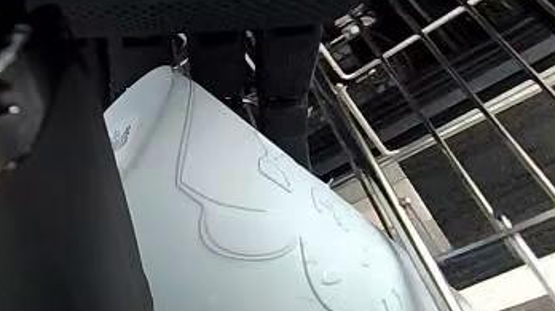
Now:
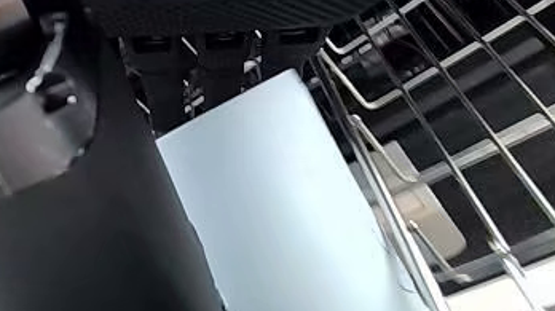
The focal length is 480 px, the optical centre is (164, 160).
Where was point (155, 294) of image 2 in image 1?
on the gripper
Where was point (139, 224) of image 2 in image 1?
on the gripper
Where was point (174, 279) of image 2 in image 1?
on the gripper
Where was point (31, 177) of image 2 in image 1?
moved
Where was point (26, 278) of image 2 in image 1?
on the gripper
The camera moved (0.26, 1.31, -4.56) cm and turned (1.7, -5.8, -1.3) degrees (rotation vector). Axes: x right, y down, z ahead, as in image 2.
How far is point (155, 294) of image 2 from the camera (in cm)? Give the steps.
In image 1: it moves with the camera, so can't triangulate
Depth ≈ 7.5 cm
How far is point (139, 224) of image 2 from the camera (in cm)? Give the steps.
In image 1: it moves with the camera, so can't triangulate
Depth ≈ 7.0 cm
